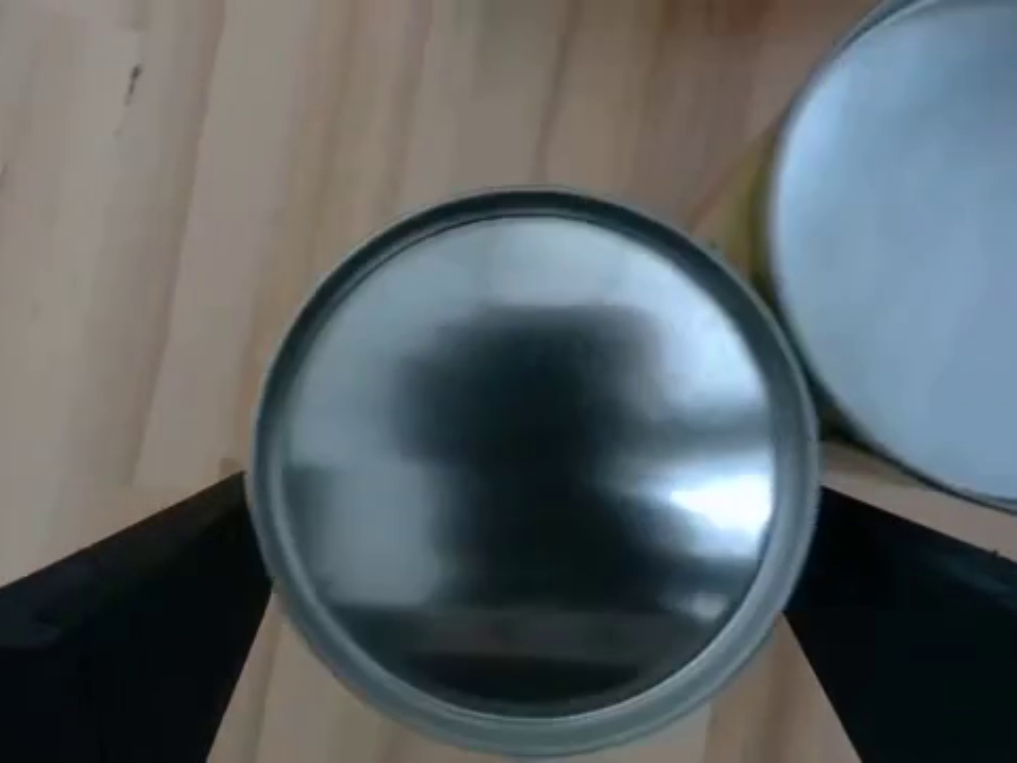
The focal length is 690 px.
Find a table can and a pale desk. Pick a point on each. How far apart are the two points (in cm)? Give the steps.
Table can: pixel (530, 456), depth ≈ 7.7 cm
Pale desk: pixel (1, 255), depth ≈ 17.4 cm
Offset across the image ≈ 13.4 cm
Depth offset = 17.4 - 7.7 = 9.7 cm
Total distance = √(offset across the image² + depth offset²) = √(13.4² + 9.7²) = 16.5 cm
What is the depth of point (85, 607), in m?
0.061
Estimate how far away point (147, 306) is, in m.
0.172
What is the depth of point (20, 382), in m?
0.173
